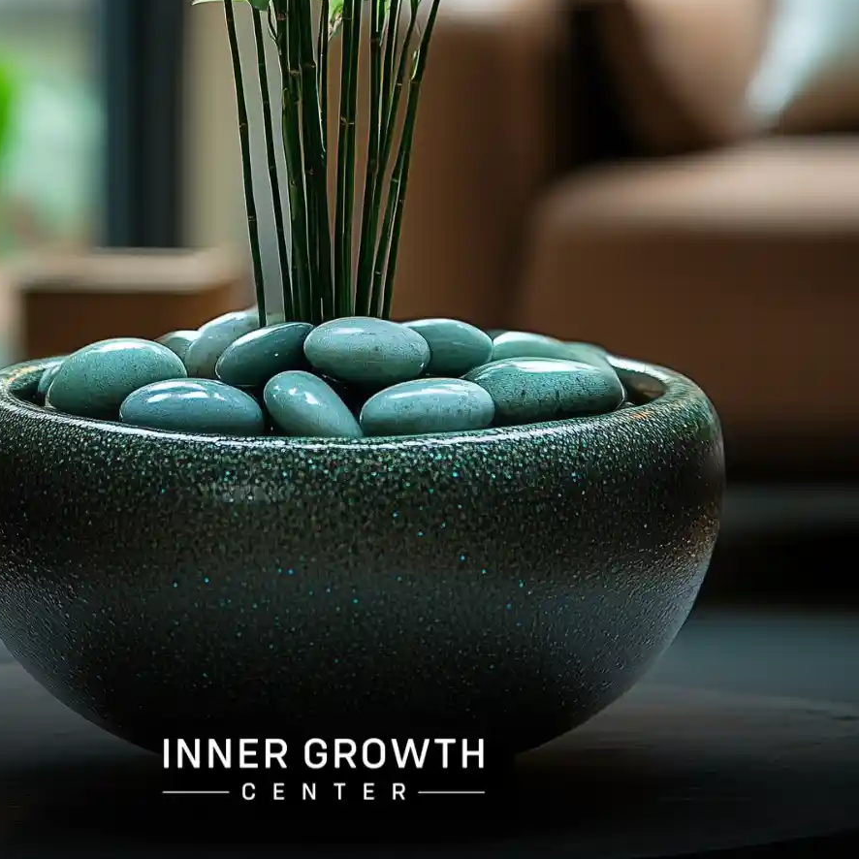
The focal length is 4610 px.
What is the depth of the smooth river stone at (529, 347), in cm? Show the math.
Endpoints: (492, 346), (565, 344)
True size ≈ 2.8 cm
Size in pixels = sqrt((565 - 492)^2 + (346 - 344)^2) = 73 px
Distance = focal length * true size / size in pixels = 4610 * 2.8 / 73 = 176.8 cm
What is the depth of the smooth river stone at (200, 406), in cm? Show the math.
Endpoints: (120, 404), (264, 418)
True size ≈ 5.2 cm
Size in pixels = sqrt((264 - 120)^2 + (418 - 404)^2) = 145 px
Distance = focal length * true size / size in pixels = 4610 * 5.2 / 145 = 165.3 cm
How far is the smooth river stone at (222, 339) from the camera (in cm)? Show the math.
Endpoints: (254, 308), (191, 377)
True size ≈ 3.5 cm
Size in pixels = sqrt((254 - 191)^2 + (377 - 308)^2) = 93 px
Distance = focal length * true size / size in pixels = 4610 * 3.5 / 93 = 173.5 cm
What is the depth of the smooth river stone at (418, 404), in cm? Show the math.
Endpoints: (359, 412), (493, 403)
True size ≈ 4.8 cm
Size in pixels = sqrt((493 - 359)^2 + (412 - 403)^2) = 134 px
Distance = focal length * true size / size in pixels = 4610 * 4.8 / 134 = 165.1 cm
